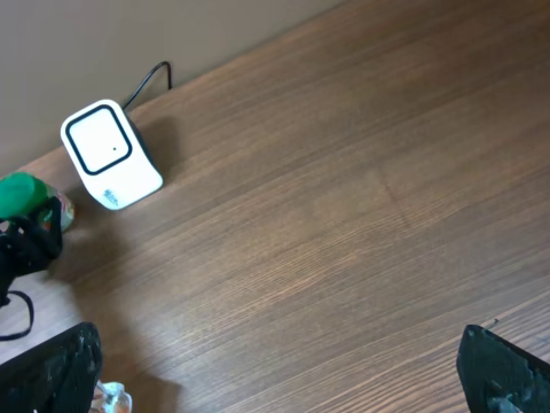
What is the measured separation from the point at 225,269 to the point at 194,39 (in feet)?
1.127

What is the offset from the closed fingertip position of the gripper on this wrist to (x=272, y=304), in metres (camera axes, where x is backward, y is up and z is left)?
(-0.350, -0.083, 0.004)

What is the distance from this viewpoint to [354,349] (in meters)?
0.410

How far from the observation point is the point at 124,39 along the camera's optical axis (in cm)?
51.1

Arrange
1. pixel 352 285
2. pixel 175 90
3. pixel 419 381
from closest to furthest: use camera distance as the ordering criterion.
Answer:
pixel 419 381 < pixel 352 285 < pixel 175 90

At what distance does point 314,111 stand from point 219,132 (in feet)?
0.472

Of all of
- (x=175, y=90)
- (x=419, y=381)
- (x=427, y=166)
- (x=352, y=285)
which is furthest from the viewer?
(x=175, y=90)

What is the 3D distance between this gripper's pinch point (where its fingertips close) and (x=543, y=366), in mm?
56

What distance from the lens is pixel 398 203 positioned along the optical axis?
0.463m

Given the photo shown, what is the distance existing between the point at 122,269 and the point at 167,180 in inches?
5.40

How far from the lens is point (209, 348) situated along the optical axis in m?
0.440

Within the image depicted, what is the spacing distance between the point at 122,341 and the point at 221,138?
0.997ft

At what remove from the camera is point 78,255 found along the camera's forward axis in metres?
0.522

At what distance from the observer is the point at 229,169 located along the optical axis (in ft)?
1.735

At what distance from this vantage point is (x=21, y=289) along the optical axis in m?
0.519

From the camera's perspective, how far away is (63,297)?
502 millimetres

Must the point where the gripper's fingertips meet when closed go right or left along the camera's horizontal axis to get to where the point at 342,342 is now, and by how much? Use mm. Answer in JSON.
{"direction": "right", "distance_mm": 74}

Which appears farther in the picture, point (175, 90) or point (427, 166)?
point (175, 90)

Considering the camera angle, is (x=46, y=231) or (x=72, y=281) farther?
(x=72, y=281)

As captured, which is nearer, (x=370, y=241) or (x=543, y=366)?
(x=543, y=366)

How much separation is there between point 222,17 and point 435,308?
487 millimetres

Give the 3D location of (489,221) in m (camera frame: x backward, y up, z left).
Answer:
(-0.433, -0.018, -0.254)

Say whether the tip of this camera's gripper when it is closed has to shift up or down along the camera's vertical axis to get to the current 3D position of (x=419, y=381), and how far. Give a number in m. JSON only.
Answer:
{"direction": "down", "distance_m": 0.149}

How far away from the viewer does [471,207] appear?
0.444 meters

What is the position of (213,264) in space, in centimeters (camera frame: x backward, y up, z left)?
(-47.9, -7.4, 7.8)

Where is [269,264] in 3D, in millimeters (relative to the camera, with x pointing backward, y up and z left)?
(-465, -72, 6)

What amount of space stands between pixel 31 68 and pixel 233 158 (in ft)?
0.948
